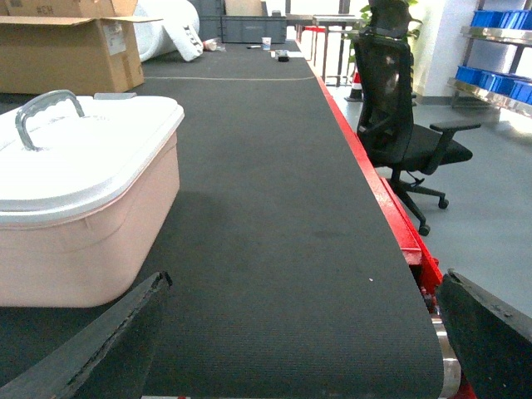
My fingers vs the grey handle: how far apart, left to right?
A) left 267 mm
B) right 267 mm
A) left 267 mm
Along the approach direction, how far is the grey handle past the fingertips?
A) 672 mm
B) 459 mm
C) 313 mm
C) 313 mm
